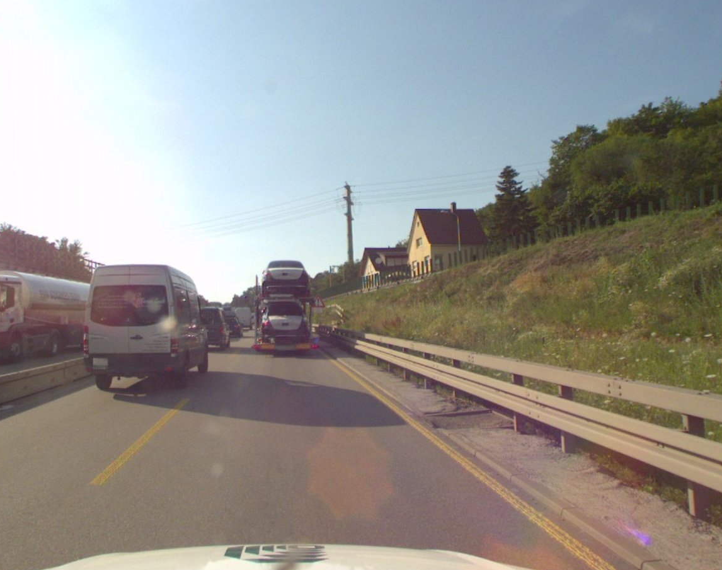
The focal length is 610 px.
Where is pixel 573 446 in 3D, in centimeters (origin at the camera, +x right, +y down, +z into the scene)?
(228, 178, 712)

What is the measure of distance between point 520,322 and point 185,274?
1475 cm

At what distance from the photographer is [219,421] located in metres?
8.81

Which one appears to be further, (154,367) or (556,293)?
(556,293)

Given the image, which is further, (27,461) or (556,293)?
(556,293)

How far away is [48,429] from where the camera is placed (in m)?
7.89

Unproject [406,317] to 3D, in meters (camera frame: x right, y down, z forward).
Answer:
(1.90, 1.60, 29.77)

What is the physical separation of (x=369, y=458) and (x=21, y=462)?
12.2 ft

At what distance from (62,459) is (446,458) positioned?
4.13m

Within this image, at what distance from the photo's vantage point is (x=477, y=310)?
28.6 m

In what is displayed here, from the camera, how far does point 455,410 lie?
31.8ft

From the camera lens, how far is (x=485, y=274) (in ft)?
126

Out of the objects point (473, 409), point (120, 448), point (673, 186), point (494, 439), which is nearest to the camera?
point (120, 448)

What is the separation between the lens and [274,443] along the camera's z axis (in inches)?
283

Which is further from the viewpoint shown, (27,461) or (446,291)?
(446,291)

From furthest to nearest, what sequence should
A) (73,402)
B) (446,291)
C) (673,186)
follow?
1. (673,186)
2. (446,291)
3. (73,402)

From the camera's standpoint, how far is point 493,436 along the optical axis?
753 cm

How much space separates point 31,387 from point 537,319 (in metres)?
20.6

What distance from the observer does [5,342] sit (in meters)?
18.8

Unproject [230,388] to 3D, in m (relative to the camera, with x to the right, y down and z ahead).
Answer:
(-2.83, 2.20, 12.72)

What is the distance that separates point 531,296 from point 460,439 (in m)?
21.8

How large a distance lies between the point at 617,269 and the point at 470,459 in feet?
63.0

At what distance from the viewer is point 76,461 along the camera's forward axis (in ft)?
20.1
